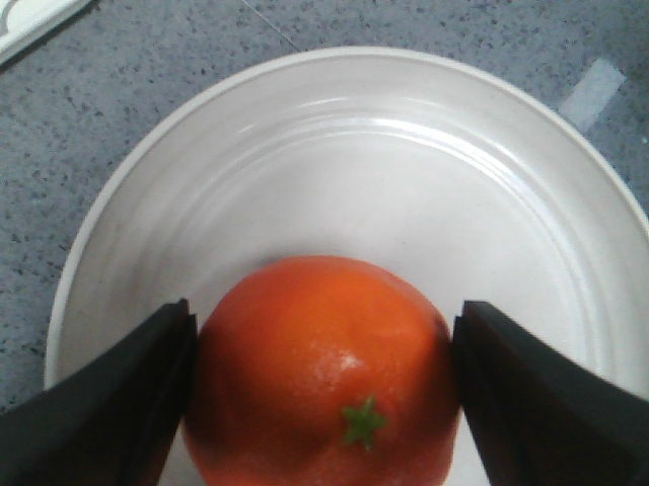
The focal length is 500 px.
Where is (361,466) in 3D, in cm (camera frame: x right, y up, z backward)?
(0.7, -4.6, -9.3)

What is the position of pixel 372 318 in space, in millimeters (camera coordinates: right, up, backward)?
(10, -20, -103)

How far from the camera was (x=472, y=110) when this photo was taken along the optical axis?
0.185m

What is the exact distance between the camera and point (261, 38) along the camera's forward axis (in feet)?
0.659

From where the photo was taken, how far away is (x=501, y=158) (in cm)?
19.1

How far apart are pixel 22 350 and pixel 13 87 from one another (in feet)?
0.306

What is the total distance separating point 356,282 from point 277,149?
3.34 inches

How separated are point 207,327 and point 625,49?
224 mm

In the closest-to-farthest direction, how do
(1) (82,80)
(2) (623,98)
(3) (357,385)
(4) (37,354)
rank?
(3) (357,385) < (4) (37,354) < (1) (82,80) < (2) (623,98)

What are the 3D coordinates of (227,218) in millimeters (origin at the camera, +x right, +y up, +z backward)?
(-35, 1, -177)

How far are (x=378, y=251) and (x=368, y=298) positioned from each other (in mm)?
77

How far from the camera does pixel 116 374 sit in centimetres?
8.1

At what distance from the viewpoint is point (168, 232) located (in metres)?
0.167

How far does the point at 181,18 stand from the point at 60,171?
0.248 ft

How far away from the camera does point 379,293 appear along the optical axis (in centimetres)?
10.9

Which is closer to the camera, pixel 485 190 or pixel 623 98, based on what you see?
pixel 485 190

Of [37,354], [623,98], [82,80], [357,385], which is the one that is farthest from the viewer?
[623,98]

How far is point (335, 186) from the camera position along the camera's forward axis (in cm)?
18.5

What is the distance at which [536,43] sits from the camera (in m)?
0.221

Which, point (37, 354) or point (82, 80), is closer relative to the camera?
point (37, 354)

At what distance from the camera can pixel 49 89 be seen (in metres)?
0.182

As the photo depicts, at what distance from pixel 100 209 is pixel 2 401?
0.224 ft
